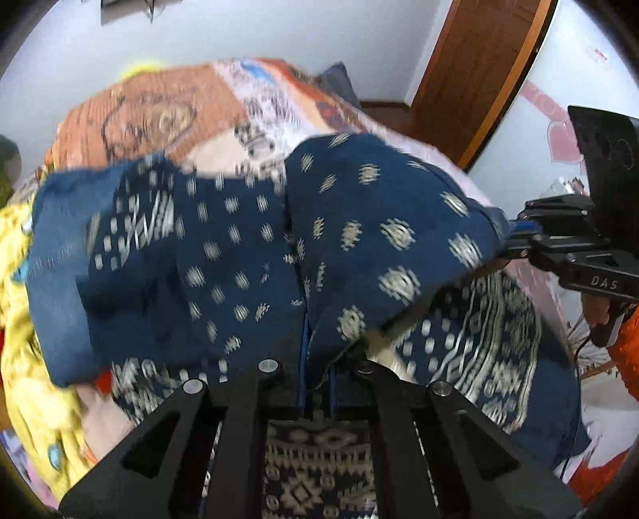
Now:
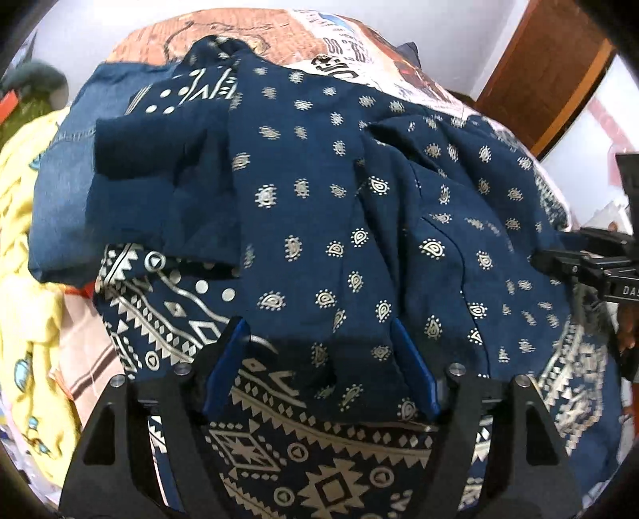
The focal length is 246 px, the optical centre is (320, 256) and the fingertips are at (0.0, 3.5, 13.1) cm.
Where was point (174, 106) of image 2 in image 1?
[124, 239]
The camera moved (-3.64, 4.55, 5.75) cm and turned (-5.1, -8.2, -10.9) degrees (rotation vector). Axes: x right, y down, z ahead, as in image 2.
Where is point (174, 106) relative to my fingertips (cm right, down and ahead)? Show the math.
Same point in image 1: (124, 239)
Lens distortion: too large to triangulate
Depth by eye ~ 12.5 cm
Right of the camera ~ -10.2 cm
Down from the camera ~ -10.5 cm
Offset = (right, down, depth) - fingertips = (-10.2, -10.5, 12.5) - (0.0, 3.5, 13.1) = (-10.2, -14.0, -0.6) cm
Between the fingers? no
